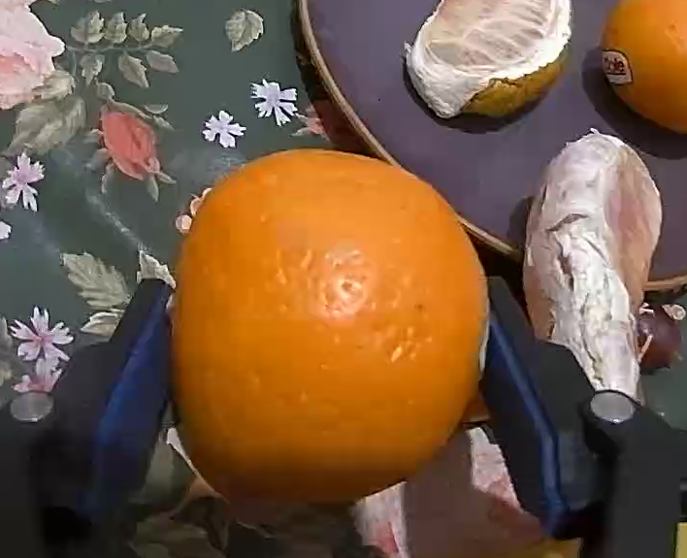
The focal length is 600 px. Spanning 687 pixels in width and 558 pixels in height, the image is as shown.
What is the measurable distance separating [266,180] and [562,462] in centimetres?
6.4

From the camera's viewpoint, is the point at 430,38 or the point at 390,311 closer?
the point at 390,311

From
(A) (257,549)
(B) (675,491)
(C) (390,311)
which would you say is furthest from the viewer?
(A) (257,549)

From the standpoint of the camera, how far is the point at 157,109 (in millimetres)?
149

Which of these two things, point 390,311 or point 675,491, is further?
point 390,311

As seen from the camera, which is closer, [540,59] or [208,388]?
[208,388]

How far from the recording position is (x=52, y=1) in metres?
0.151

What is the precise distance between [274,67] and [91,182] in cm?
6.8

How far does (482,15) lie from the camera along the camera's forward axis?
0.616 ft

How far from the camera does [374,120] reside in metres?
0.161

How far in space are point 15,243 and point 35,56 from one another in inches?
2.16

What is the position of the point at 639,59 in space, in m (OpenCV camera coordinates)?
(0.105, -0.071, 0.181)

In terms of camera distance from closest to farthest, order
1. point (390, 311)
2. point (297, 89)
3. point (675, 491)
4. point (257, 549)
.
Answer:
point (675, 491), point (390, 311), point (257, 549), point (297, 89)

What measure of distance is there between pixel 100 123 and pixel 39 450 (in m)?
0.096

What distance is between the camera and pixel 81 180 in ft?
0.438

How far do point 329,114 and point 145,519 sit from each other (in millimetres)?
120

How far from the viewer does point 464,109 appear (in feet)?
0.577

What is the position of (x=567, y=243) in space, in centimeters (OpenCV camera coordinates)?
(4.8, -0.6, 12.3)

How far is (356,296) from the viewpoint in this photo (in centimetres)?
8.7

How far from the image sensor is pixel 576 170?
5.33 inches

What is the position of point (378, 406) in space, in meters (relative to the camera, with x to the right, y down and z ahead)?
(0.005, 0.019, 0.087)

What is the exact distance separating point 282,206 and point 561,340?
2.53 inches

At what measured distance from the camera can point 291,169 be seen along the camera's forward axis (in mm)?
100
